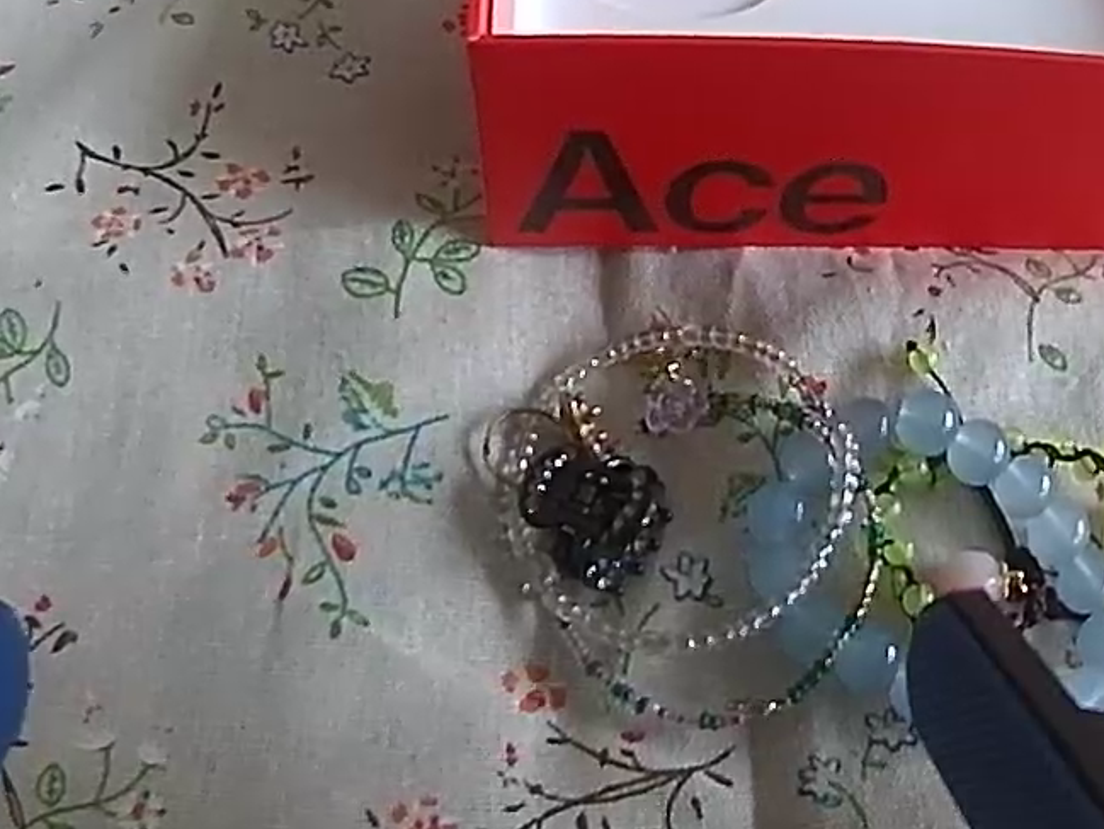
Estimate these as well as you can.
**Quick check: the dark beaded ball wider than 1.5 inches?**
no

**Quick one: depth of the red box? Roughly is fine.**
around 7 inches

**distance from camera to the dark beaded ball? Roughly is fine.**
around 7 inches

